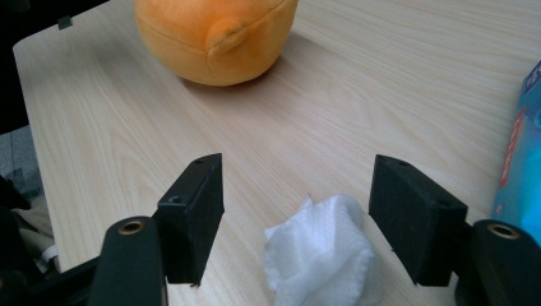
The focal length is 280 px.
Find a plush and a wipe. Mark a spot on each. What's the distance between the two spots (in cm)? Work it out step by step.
Plush: at (217, 40), depth: about 20.0 cm
Wipe: at (318, 256), depth: about 13.8 cm
Difference in the image plane: about 14.7 cm
Depth difference = 20.0 - 13.8 = 6.2 cm
Straight-line distance = sqrt(difference in the image plane^2 + depth difference^2) = sqrt(14.7^2 + 6.2^2) = 16.0 cm
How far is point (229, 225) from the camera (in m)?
0.183
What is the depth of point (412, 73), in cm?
24.0
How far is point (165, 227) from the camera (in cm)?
6.9
